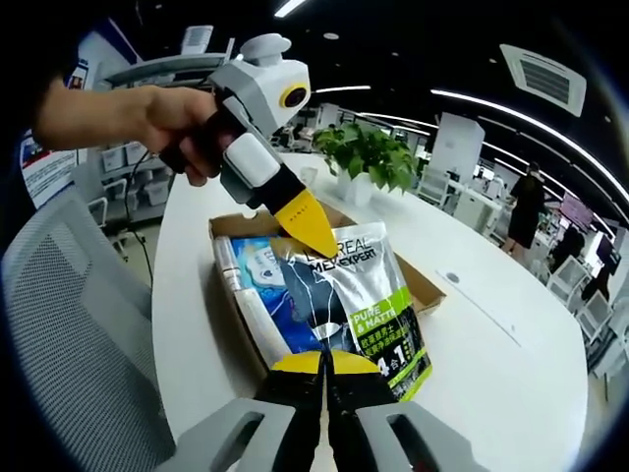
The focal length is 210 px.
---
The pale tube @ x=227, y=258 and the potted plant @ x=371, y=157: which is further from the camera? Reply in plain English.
The potted plant is deeper.

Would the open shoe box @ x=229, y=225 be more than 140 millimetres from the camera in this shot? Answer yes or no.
Yes.

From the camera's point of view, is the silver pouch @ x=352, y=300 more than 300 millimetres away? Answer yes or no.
No.

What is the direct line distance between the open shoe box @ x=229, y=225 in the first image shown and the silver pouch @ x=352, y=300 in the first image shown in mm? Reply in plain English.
~284 millimetres

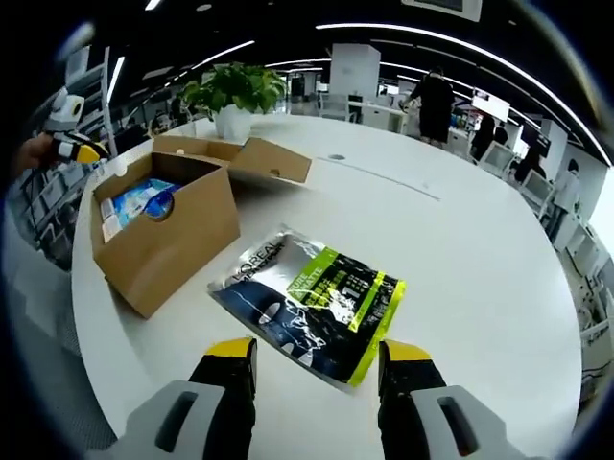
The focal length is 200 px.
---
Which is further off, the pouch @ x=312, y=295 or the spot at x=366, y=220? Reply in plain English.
It's the spot at x=366, y=220.

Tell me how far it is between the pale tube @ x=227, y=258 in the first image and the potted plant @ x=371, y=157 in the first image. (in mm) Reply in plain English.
Just about 533 millimetres.

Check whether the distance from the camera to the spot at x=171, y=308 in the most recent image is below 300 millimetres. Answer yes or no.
Yes.

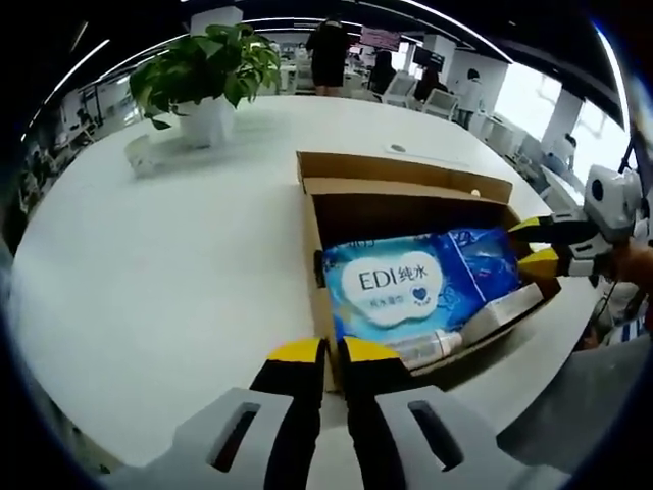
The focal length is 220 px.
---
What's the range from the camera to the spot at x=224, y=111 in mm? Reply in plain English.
It's about 379 millimetres away.

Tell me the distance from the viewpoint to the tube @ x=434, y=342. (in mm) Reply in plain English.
Depth: 150 millimetres.

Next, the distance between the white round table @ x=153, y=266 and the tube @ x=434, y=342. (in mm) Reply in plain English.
I'd say 329 millimetres.

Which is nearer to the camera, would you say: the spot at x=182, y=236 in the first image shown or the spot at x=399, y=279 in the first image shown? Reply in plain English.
the spot at x=399, y=279 in the first image shown

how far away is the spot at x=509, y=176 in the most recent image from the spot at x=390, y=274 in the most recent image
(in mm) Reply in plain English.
I'd say 780 millimetres.

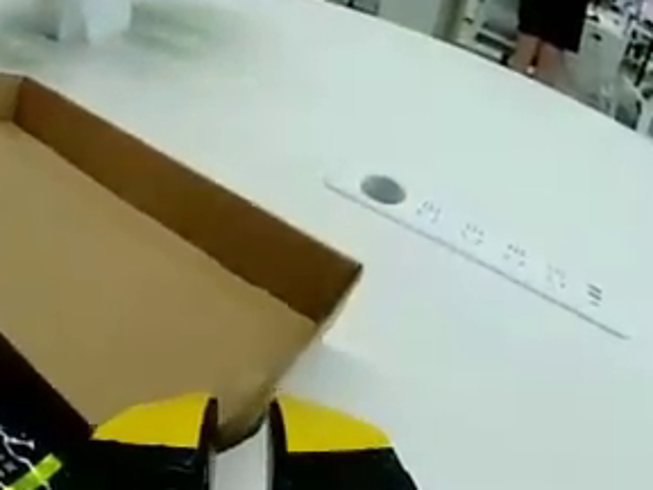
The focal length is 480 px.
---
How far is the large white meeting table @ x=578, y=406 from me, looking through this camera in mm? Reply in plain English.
Around 281 millimetres.

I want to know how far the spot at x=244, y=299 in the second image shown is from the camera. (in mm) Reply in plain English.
Close to 172 millimetres.

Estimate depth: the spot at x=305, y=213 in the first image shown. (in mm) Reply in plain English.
About 123 millimetres.

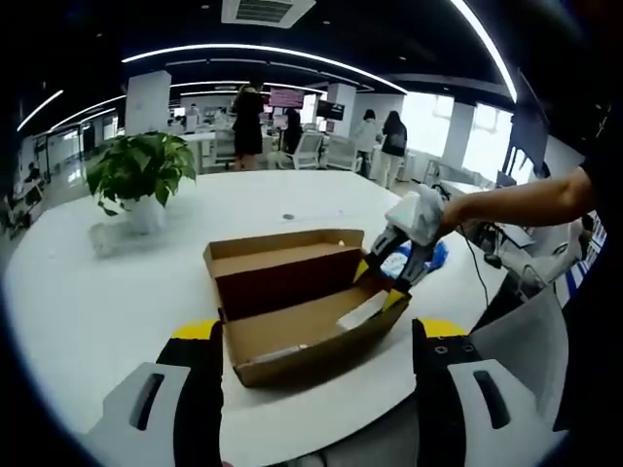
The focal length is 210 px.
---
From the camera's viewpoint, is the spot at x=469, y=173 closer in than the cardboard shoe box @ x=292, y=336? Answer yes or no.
No.

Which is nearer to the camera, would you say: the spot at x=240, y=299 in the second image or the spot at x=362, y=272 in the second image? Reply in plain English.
The spot at x=240, y=299 in the second image is nearer the lens.

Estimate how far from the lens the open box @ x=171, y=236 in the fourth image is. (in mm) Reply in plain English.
271 millimetres or so.

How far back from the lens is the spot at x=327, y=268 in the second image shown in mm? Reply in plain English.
202 millimetres or so.

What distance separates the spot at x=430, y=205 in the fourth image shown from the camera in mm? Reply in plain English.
I'd say 416 millimetres.

